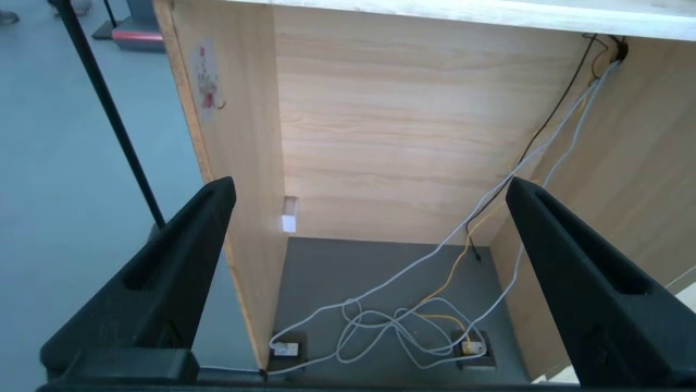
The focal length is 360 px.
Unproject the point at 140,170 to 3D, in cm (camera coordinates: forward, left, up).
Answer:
(95.1, 53.5, 11.2)

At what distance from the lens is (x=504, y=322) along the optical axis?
1.221 m

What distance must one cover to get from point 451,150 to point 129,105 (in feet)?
4.835

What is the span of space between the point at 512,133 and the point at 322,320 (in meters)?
0.796

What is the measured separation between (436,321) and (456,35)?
0.842m

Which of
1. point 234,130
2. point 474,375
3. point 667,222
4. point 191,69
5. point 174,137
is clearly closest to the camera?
point 191,69

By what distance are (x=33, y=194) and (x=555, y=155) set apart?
5.854ft

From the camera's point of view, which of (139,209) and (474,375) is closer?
(474,375)

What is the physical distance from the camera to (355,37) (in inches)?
33.09

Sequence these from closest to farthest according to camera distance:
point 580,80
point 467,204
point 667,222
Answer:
point 667,222, point 580,80, point 467,204

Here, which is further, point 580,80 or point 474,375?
point 474,375

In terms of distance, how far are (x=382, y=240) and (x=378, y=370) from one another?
1.490ft

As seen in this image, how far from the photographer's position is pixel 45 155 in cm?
148.8

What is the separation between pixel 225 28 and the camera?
0.472 m

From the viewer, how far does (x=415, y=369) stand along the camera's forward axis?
1.108m

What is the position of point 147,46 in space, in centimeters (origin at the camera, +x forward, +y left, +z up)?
(199.8, 109.6, 91.5)

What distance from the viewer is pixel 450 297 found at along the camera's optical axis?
4.121ft

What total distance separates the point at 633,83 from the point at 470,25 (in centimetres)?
36.8

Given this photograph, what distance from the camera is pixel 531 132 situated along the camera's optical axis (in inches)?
40.48

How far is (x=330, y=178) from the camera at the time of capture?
1.148 meters

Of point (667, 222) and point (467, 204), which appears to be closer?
point (667, 222)

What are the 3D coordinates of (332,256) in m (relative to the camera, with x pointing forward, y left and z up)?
(1.316, 0.057, -0.155)

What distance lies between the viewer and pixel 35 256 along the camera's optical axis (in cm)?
123.9
